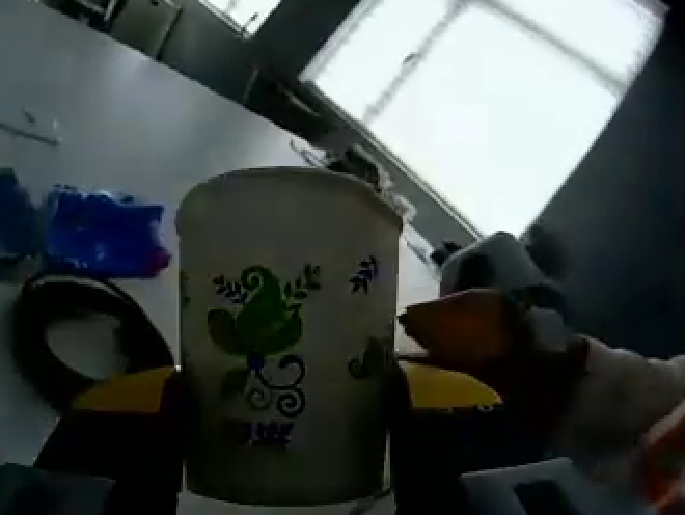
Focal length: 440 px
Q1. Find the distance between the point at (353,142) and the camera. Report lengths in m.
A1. 2.517 metres from the camera.

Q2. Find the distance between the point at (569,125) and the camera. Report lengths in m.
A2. 2.019 metres from the camera.

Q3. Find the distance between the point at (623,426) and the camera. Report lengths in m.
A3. 0.212 metres from the camera.

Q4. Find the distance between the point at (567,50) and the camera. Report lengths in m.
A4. 2.018 metres from the camera.

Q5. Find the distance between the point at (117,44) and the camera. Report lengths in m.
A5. 0.862 metres from the camera.

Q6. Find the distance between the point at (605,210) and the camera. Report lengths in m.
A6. 1.877 metres from the camera.

